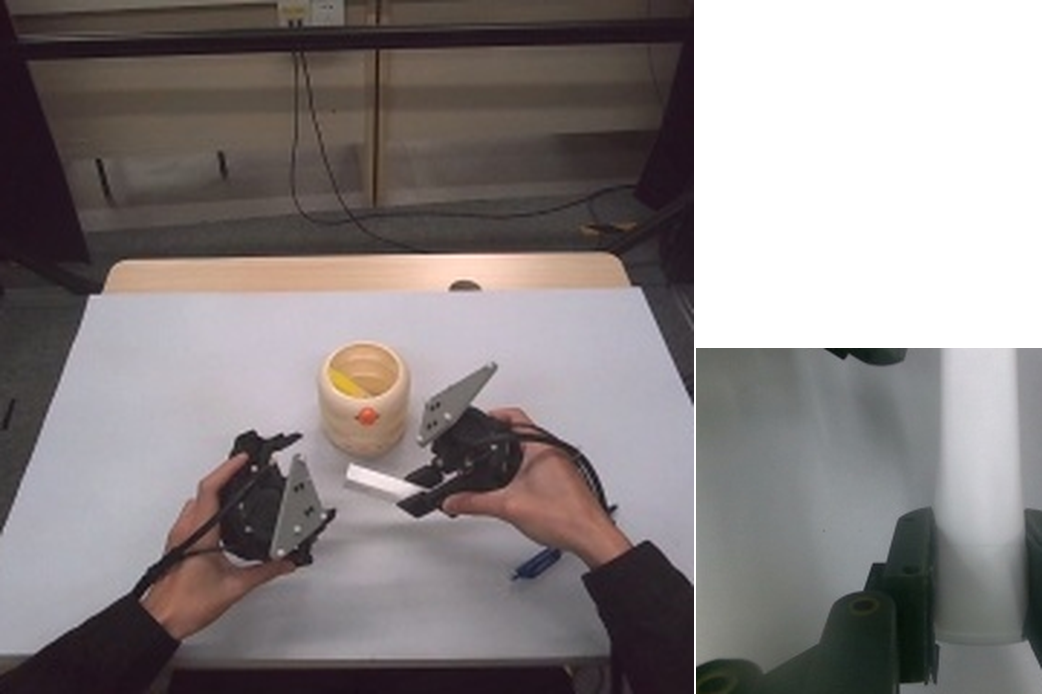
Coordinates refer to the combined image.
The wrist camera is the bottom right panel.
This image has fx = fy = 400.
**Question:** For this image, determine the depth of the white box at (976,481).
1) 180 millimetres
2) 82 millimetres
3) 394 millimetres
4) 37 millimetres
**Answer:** 2) 82 millimetres

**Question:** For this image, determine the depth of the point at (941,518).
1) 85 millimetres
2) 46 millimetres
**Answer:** 1) 85 millimetres

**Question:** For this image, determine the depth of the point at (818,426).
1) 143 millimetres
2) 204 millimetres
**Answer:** 2) 204 millimetres

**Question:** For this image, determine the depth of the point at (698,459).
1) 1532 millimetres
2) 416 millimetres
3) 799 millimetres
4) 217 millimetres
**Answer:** 4) 217 millimetres

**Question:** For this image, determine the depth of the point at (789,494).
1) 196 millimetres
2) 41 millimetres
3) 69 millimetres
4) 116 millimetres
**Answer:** 1) 196 millimetres

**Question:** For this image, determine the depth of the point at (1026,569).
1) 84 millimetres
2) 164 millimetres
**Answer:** 1) 84 millimetres

